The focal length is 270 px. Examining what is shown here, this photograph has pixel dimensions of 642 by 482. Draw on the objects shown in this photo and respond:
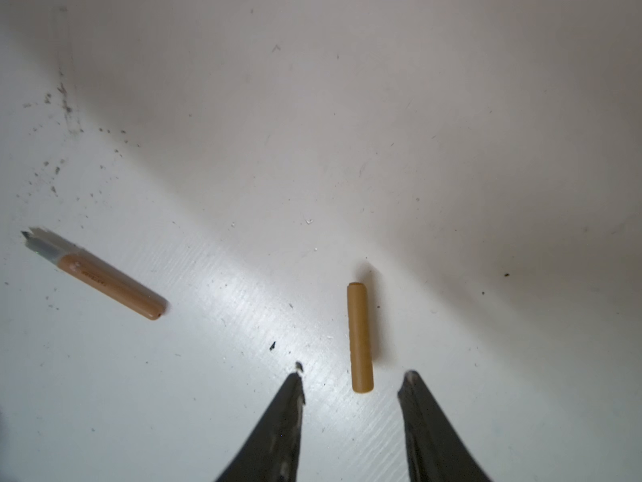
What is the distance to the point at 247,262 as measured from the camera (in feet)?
0.626

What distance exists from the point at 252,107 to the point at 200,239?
0.301 ft

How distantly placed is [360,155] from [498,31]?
10.5 centimetres

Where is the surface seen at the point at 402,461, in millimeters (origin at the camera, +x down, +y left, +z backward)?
(133, -54, -172)

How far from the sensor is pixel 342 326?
0.177 m

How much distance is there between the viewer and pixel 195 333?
0.204 m

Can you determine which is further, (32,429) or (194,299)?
(32,429)

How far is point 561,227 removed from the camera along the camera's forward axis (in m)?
0.142

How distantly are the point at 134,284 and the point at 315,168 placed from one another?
0.507 ft

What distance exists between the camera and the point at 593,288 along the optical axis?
5.48 inches

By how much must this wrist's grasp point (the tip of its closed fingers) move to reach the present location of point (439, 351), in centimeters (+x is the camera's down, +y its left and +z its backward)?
(1.7, -6.4, -6.7)

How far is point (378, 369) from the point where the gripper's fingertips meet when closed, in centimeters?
8.7

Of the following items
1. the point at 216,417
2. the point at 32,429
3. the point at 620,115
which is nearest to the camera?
the point at 620,115

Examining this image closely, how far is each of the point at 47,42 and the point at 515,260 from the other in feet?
1.163

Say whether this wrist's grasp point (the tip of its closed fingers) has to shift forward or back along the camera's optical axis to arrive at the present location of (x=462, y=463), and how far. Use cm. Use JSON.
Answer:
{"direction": "back", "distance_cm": 3.9}

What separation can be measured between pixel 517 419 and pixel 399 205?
142 mm

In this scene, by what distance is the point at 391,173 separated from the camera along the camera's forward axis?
0.164 m

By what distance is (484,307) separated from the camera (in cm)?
15.5

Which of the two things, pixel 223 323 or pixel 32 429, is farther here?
pixel 32 429

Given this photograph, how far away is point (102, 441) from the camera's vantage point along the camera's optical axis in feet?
0.747

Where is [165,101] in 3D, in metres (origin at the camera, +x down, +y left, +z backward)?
(-0.091, 0.107, -0.200)

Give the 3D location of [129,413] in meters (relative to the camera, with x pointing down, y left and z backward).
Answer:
(0.118, 0.139, -0.221)

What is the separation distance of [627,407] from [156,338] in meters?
0.305

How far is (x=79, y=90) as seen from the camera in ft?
0.709

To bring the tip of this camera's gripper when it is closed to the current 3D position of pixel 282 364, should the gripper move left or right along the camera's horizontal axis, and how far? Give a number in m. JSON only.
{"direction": "left", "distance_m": 0.035}

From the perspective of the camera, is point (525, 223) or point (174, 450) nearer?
point (525, 223)

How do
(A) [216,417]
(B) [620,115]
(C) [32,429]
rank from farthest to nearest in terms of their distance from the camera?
1. (C) [32,429]
2. (A) [216,417]
3. (B) [620,115]
